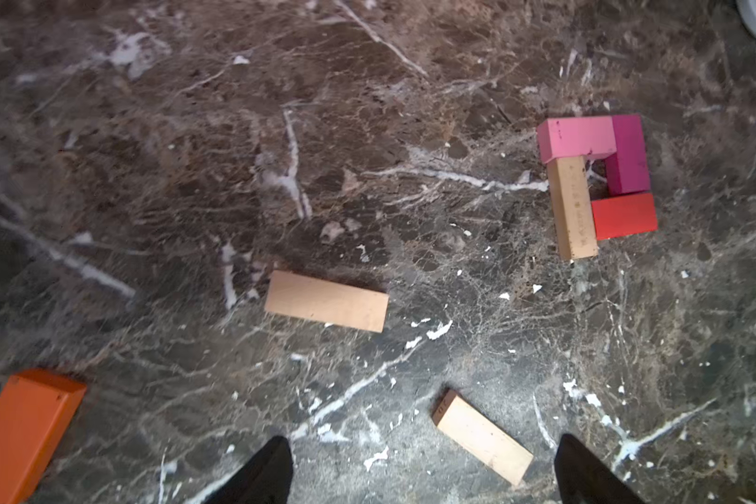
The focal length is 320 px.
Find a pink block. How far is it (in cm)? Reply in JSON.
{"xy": [566, 135], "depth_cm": 24.8}
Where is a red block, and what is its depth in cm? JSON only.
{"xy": [626, 214], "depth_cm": 25.7}
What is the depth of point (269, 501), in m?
0.08
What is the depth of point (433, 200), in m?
0.24
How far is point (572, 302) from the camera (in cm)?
26.0
